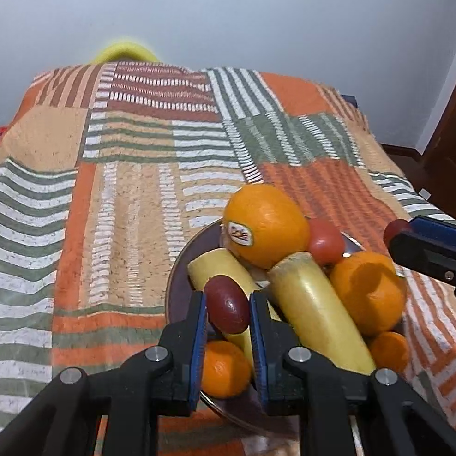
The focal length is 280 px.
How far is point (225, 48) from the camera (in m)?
1.09
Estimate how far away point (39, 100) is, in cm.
32.2
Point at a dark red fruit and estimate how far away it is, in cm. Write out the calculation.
Location: (226, 303)
Edge pixels: (221, 275), (233, 334)
Apparent size = sqrt((233 - 221)**2 + (334 - 275)**2) = 60 px
Actual size ~ 2.7 cm
Distance = focal length * actual size / apparent size = 280 * 2.7 / 60 = 12.6 cm
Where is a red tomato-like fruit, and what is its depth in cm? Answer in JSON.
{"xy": [327, 242], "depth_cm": 21.3}
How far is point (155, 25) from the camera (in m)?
0.93
